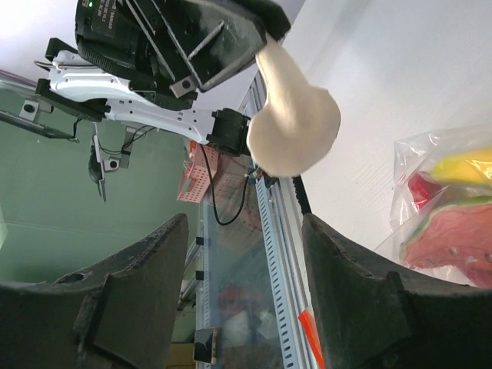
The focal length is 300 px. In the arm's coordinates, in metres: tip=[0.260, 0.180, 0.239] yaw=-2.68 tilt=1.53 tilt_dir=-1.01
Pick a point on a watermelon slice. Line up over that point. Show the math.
Watermelon slice: pixel (453, 236)
Spot straight below the gripper: (484, 266)
Error right in the image ≈ -0.007 m
Error up in the image ≈ 0.024 m
Image right, in the arm's axes = (cos(yaw), sin(yaw)) = (cos(-2.68), sin(-2.68)) = (-0.895, -0.445)
Image up, in the arm's axes = (-sin(yaw), cos(yaw)) = (0.445, -0.895)
Move = error right × image right + error up × image up = -0.007 × (-0.895, -0.445) + 0.024 × (0.445, -0.895) = (0.017, -0.018) m
Goal = tip + move = (0.260, 0.180) + (0.017, -0.018) = (0.277, 0.162) m
Distance to move = √(0.017² + (-0.018)²) = 0.025 m
Already lined up (within 0.02 m)? 0.025 ≥ 0.02, so no
